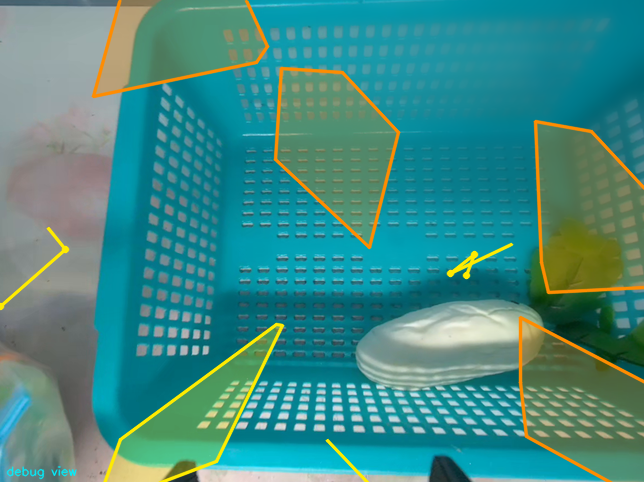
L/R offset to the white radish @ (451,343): 9.4 centimetres right
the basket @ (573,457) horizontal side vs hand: Right
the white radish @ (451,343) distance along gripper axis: 13.1 centimetres
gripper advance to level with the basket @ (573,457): 5.4 centimetres
